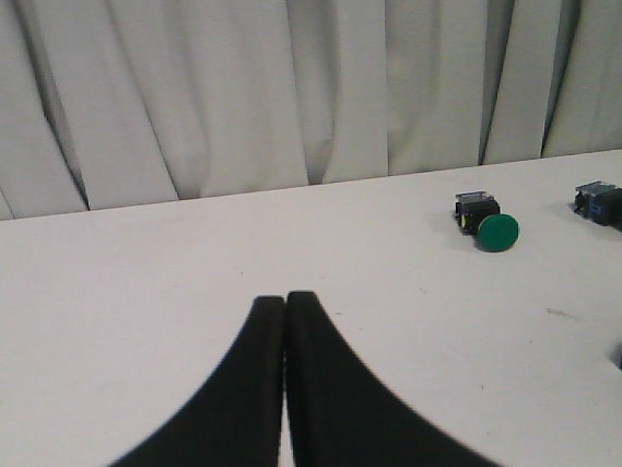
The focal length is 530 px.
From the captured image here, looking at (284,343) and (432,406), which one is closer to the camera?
(284,343)

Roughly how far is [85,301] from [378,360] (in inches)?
10.94

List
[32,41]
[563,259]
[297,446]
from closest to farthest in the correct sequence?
[297,446]
[563,259]
[32,41]

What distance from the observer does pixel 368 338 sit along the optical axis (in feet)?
1.389

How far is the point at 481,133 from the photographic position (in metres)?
0.672

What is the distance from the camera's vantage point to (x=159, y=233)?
0.601 metres

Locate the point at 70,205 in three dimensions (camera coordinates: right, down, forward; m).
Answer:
(-0.296, -0.035, 0.655)

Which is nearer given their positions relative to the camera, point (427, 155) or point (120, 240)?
point (120, 240)

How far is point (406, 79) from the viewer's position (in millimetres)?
623

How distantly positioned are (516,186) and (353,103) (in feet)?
0.705

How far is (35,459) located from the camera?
346 millimetres

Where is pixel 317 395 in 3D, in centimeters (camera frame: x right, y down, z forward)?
(0.1, 2.3, 7.9)

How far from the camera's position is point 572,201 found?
1.960 ft

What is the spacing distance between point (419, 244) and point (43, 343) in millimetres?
352

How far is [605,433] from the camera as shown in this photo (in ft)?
1.091

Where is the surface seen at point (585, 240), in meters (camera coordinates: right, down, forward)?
(0.263, 0.006, 0.527)

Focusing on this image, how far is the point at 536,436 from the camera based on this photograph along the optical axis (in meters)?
0.335

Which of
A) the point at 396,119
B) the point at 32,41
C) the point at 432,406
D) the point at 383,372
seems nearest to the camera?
the point at 432,406

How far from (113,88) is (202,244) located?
0.198 meters

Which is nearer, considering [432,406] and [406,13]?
[432,406]

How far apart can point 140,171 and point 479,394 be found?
454 millimetres

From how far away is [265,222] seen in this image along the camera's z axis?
60.4 centimetres

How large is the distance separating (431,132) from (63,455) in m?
0.508
